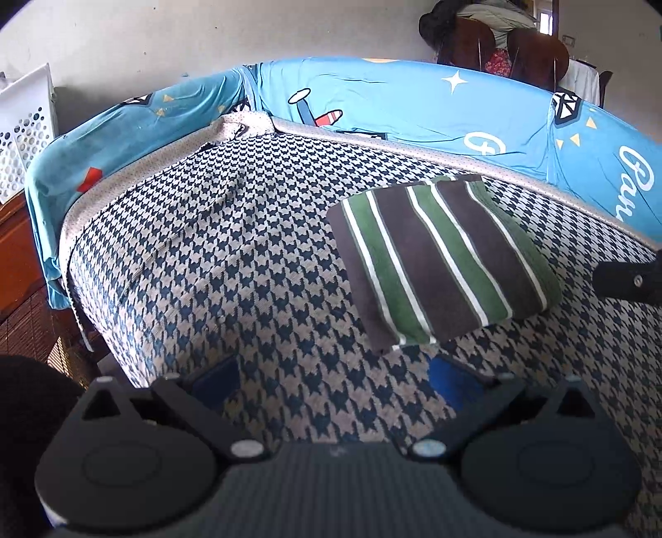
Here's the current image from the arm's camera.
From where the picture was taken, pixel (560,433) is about 0.052 m away.
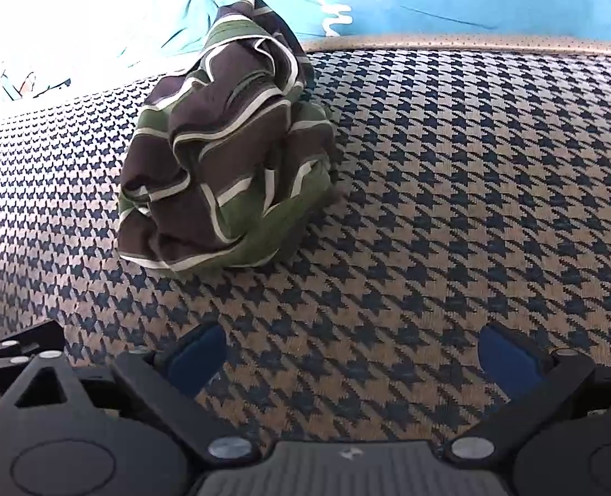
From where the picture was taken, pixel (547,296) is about 0.220 m away.
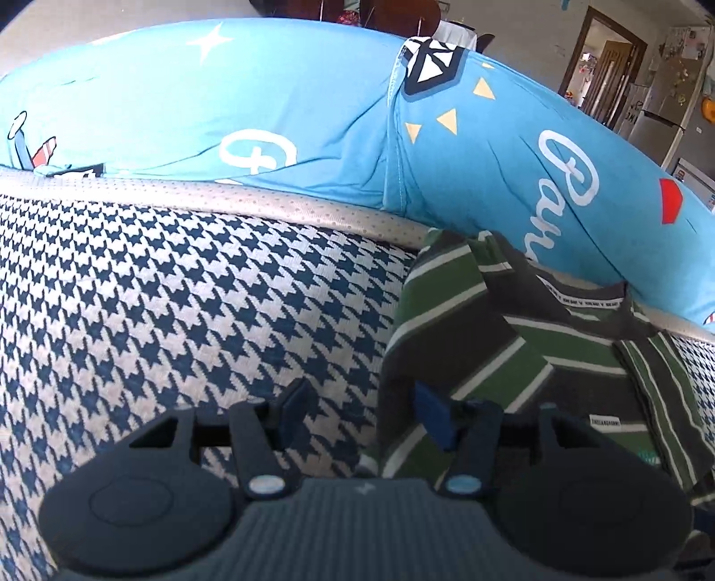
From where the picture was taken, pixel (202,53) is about 0.222 m away.
